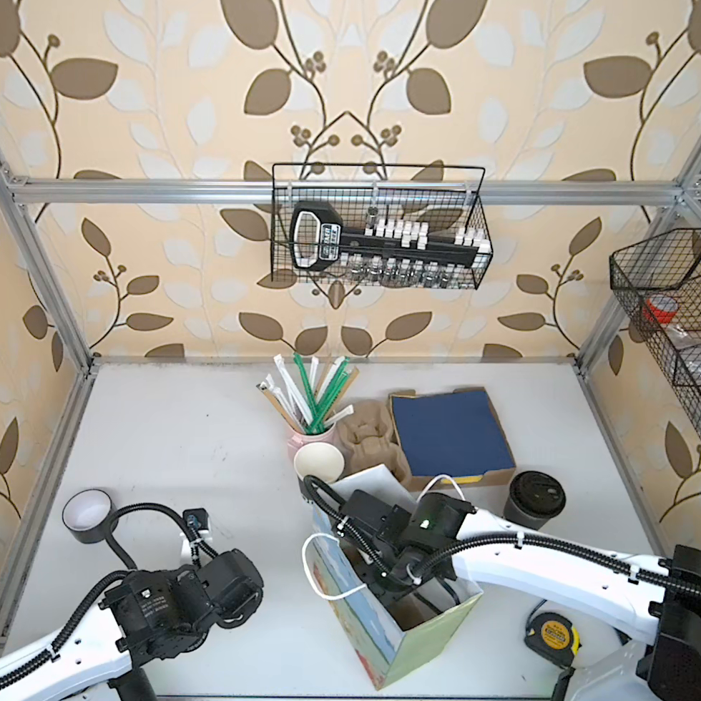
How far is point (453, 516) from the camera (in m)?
0.56
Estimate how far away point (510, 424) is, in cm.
111.0
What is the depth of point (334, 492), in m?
0.72
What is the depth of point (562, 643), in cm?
80.5
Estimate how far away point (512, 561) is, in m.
0.50
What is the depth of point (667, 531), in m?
1.01
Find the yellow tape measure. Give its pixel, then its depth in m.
(551, 634), 0.811 m
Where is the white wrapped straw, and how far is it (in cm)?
(297, 398), 98.5 cm
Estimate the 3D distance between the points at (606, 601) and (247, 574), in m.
0.35
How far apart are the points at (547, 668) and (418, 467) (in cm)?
37.2
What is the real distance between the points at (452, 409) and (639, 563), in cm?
64.5
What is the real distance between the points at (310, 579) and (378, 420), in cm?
52.3
